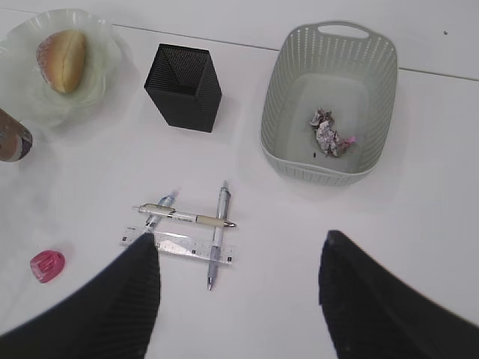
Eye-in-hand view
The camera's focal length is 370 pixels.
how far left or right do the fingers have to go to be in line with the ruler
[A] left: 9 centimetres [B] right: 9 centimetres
A
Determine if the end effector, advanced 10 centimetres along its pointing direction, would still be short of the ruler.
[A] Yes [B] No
A
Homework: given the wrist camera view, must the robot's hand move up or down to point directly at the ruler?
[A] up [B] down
B
